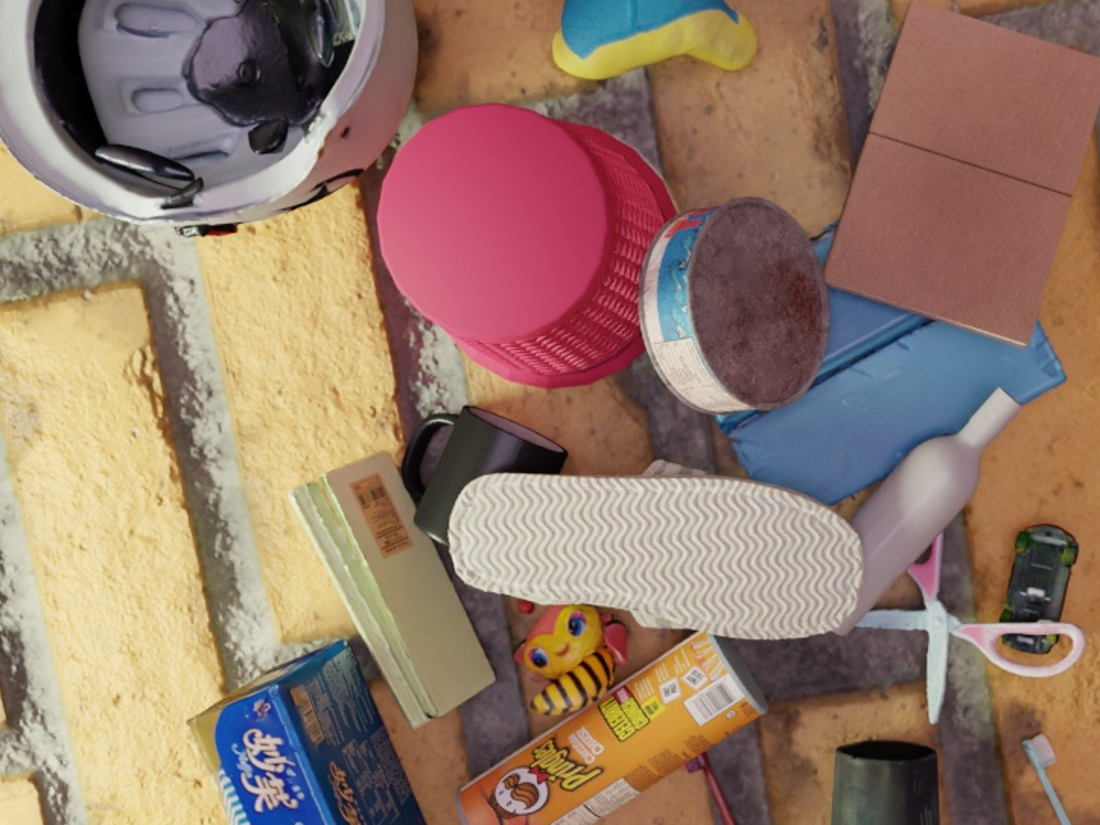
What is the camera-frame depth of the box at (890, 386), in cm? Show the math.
Edge pixels: (750, 479), (1039, 325)
True size across the line of sight ≈ 22.2 cm
Size in pixels = sqrt((1039 - 750)^2 + (479 - 325)^2) = 327 px
Focal length ≈ 1400 px
Distance = focal length * true size / size in pixels = 1400 * 22.2 / 327 = 95.0 cm
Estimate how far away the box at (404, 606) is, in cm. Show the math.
Edge pixels: (338, 467), (453, 709)
True size across the line of sight ≈ 18.7 cm
Size in pixels = sqrt((453 - 338)^2 + (709 - 467)^2) = 268 px
Distance = focal length * true size / size in pixels = 1400 * 18.7 / 268 = 97.7 cm
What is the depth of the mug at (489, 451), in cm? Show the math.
Edge pixels: (419, 528), (554, 441)
True size across the line of sight ≈ 11.1 cm
Size in pixels = sqrt((554 - 419)^2 + (528 - 441)^2) = 161 px
Distance = focal length * true size / size in pixels = 1400 * 11.1 / 161 = 96.5 cm
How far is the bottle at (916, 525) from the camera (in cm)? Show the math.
Edge pixels: (1006, 393), (837, 632)
True size across the line of sight ≈ 19.8 cm
Size in pixels = sqrt((1006 - 837)^2 + (632 - 393)^2) = 293 px
Distance = focal length * true size / size in pixels = 1400 * 19.8 / 293 = 94.6 cm
